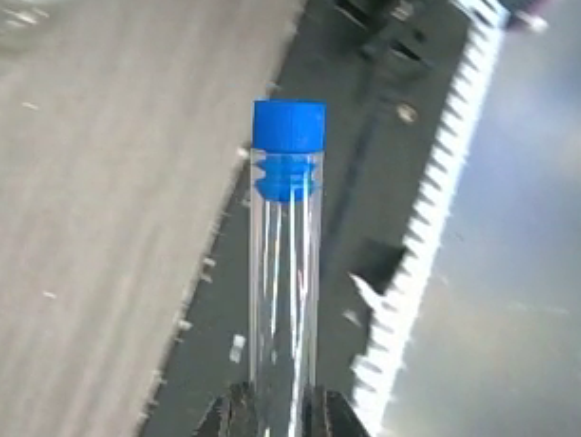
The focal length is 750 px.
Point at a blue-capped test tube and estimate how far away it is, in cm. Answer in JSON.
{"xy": [289, 128], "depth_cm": 12.6}
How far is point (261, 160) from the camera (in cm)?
13.0
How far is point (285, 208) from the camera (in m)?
0.13
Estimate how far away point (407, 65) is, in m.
0.40
